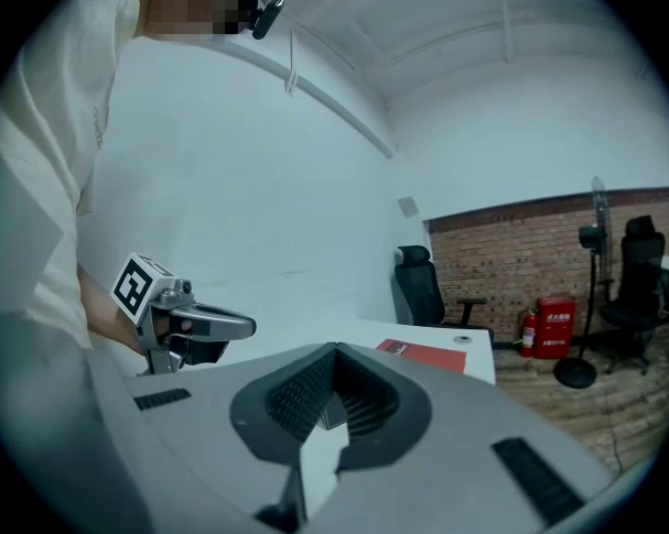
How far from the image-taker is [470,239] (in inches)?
52.16

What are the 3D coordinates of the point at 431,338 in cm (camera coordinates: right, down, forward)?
(34.0, 25.3, 51.1)

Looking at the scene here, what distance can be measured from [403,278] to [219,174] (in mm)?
1180

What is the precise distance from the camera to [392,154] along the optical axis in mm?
1469

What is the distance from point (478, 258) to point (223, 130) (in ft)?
6.552

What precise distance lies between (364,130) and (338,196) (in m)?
0.815

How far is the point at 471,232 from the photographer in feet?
4.306

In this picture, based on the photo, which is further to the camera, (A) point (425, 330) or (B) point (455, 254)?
(B) point (455, 254)

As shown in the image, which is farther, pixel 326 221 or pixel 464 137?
pixel 464 137

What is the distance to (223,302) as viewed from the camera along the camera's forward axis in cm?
42.0

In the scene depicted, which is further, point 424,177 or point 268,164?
point 424,177

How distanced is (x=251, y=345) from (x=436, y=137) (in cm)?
218.3

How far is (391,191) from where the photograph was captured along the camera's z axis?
141.3 cm

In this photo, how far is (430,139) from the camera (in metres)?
1.315

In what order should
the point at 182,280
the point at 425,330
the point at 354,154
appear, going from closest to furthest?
the point at 182,280
the point at 425,330
the point at 354,154

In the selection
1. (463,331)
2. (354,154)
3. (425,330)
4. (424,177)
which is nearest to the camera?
(463,331)

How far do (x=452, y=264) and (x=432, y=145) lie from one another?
1.234 metres

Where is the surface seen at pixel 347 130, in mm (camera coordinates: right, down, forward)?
(93, -983, 995)

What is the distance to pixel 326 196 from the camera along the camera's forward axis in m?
0.769

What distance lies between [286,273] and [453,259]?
1.620 meters

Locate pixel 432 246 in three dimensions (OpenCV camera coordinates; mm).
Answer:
(1029, -219, 1592)

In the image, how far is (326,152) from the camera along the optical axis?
31.53 inches

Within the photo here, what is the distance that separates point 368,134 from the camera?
1.166 metres
